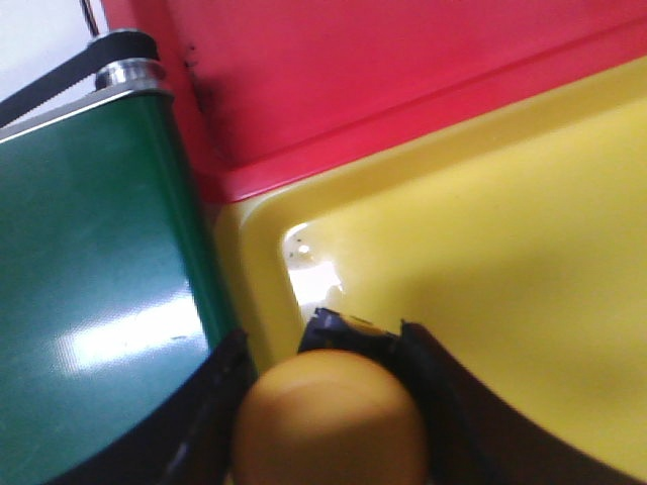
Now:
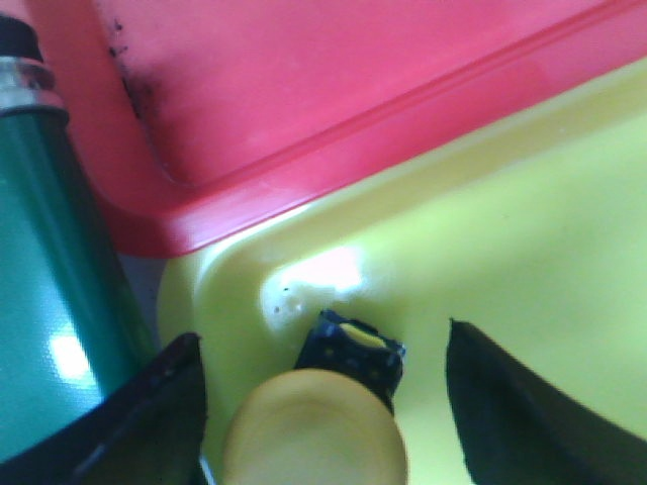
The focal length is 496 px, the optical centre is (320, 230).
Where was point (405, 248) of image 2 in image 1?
[386, 215]
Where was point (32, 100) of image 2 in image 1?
[155, 86]
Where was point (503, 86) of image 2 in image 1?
[456, 104]
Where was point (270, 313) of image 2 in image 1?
[287, 258]
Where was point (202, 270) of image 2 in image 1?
[245, 213]
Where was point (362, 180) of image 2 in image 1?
[359, 159]
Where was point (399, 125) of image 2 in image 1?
[386, 125]
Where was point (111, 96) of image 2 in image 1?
[185, 94]
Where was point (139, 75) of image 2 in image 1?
[203, 81]
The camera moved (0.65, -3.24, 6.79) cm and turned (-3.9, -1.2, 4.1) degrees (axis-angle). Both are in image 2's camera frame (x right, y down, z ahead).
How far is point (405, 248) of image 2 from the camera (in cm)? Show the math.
In image 1: (386, 215)
Lens distortion: small
With the camera's turn undone = (386, 215) rotated by (3.9, 1.2, -4.1) degrees = (394, 176)
Shift in y = 176 - 248 = -72 px
Pixels from centre = 176 - 230 = -54 px
Depth = (focal length * move down - pixels from centre * move ahead) / shift = (496 * (-3.24) - (-54) * 6.79) / (-72) = (-1607.04 - (-366.66)) / (-72) = -1240.38 / (-72) = 17.2 cm
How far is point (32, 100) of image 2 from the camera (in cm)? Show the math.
In image 1: (155, 86)
Lens distortion: small
With the camera's turn undone = (155, 86) rotated by (3.9, 1.2, -4.1) degrees = (152, 62)
Shift in x = 152 - 32 = 120 px
Pixels from centre = 152 - 320 = -168 px
Depth = (focal length * move right - pixels from centre * move ahead) / shift = (496 * 0.65 - (-168) * 6.79) / 120 = (322.4 - (-1140.72)) / 120 = 1463.12 / 120 = 12.2 cm
